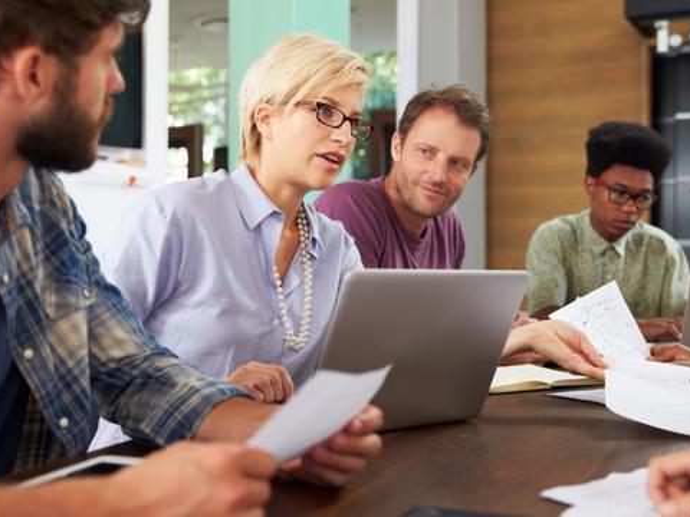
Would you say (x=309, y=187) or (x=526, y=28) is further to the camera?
(x=526, y=28)

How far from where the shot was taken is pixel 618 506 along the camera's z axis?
0.85 m

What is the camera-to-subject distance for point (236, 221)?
168 centimetres

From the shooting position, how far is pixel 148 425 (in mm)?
1106

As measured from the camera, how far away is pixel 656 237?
334 cm

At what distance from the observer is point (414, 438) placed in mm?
1193

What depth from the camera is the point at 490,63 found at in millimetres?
5478

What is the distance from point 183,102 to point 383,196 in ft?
21.5

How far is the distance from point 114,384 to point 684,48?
4.34 m

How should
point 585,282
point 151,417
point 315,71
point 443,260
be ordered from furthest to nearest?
point 585,282, point 443,260, point 315,71, point 151,417

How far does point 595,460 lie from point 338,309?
0.36 m

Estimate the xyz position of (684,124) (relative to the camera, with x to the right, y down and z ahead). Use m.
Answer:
(1.88, -0.74, 4.89)

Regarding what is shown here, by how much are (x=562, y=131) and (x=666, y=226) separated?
0.82m

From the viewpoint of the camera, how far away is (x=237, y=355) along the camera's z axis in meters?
1.64

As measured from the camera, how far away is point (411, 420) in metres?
1.25

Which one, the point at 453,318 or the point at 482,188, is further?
the point at 482,188

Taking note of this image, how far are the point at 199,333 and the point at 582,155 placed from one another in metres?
3.96

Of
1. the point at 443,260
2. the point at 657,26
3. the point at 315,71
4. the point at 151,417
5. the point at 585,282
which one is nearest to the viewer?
the point at 151,417

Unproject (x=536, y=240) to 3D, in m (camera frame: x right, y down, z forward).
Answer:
(0.70, -0.07, 3.24)

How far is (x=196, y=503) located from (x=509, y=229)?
4.79 m

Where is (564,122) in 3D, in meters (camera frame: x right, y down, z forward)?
(1.29, -0.80, 5.23)

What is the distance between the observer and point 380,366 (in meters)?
1.15

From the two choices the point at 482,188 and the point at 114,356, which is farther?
the point at 482,188
